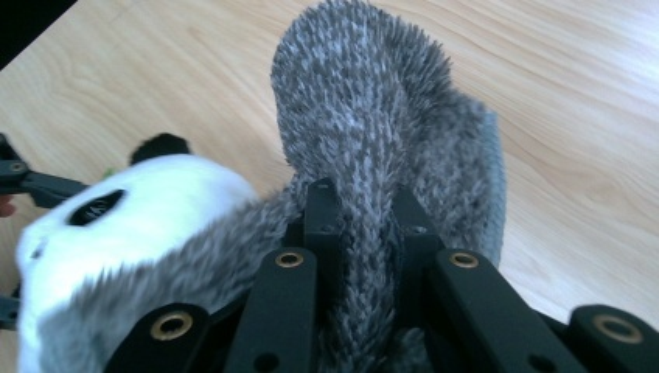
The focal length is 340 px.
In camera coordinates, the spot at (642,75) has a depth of 21 cm.
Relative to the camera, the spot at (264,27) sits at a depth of 29 cm.
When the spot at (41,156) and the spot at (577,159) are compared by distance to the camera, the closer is the spot at (577,159).
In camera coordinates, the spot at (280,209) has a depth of 10 cm.
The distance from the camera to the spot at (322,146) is 10 cm.
